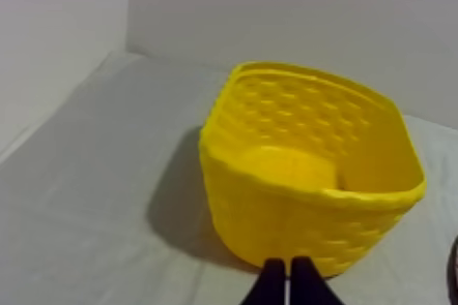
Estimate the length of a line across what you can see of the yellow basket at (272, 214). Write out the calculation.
Actual size ~ 18.1 cm
Opposite edges: (199, 154), (424, 188)
Apparent size = sqrt((424 - 199)**2 + (188 - 154)**2) = 228 px
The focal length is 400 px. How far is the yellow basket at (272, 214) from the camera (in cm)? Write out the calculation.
Distance = focal length * actual size / apparent size = 400 * 18.1 / 228 = 31.8 cm
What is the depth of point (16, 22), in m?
0.356
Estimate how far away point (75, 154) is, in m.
0.436
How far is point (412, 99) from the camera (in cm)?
68.1
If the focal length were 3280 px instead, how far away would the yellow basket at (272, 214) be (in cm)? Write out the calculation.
Distance = focal length * actual size / apparent size = 3280 * 18.1 / 228 = 260.4 cm
